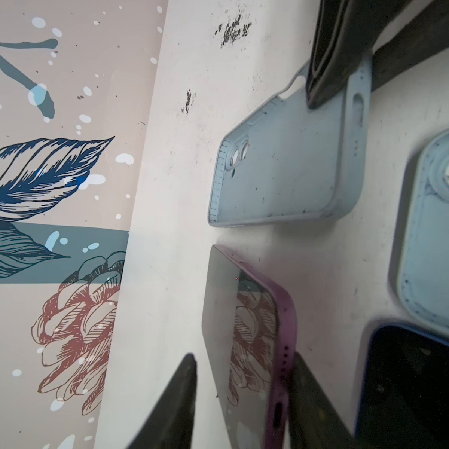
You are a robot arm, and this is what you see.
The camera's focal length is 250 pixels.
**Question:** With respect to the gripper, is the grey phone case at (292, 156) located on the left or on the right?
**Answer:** right

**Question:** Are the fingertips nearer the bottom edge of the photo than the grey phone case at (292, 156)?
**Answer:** yes

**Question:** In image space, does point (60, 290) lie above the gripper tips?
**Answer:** yes

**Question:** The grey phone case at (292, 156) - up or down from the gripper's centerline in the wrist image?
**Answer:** up

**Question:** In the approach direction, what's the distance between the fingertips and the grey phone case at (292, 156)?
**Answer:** 6.9 cm

